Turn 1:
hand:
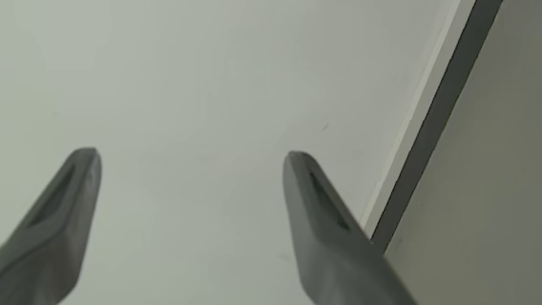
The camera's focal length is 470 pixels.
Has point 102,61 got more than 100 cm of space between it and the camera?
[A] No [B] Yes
[A] No
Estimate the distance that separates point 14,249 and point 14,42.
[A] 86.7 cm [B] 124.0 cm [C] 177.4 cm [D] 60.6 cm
[D] 60.6 cm
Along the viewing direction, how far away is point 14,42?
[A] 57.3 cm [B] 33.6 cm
[A] 57.3 cm
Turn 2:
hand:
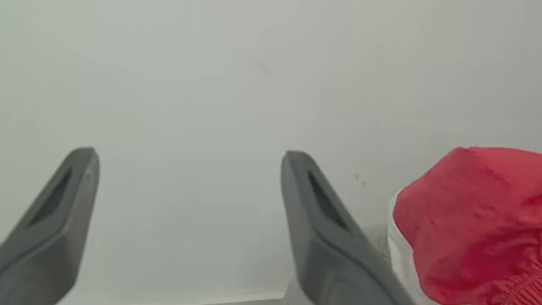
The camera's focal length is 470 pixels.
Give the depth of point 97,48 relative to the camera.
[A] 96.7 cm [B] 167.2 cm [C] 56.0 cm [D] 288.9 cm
[C] 56.0 cm
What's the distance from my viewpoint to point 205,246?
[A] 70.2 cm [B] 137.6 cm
[A] 70.2 cm
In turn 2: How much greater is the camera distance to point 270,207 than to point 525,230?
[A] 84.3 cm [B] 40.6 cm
[B] 40.6 cm
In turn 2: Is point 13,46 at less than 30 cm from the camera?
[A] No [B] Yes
[A] No
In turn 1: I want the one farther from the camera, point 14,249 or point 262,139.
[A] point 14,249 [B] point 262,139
[B] point 262,139
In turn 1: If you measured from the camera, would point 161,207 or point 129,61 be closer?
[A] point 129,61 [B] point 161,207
[A] point 129,61
